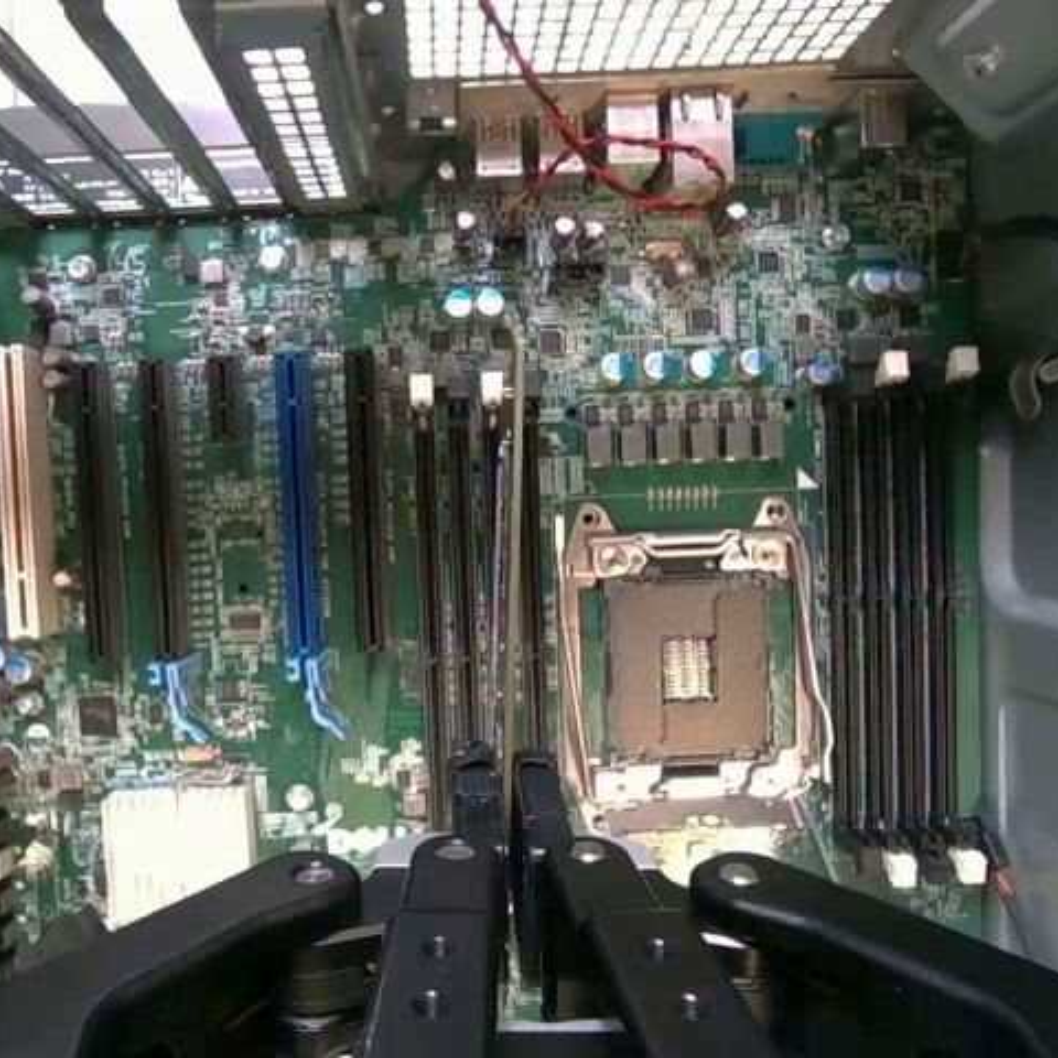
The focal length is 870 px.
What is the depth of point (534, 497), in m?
0.263
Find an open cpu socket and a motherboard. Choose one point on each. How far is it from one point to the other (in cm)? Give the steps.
Open cpu socket: at (688, 664), depth ≈ 26.5 cm
Motherboard: at (236, 596), depth ≈ 26.7 cm
Gap across the image ≈ 14.0 cm
Depth gap = 26.7 - 26.5 = 0.2 cm
Straight-line distance = sqrt(gap across the image^2 + depth gap^2) = sqrt(14.0^2 + 0.2^2) = 14.0 cm
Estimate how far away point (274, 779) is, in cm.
27.0
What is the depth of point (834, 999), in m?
0.092
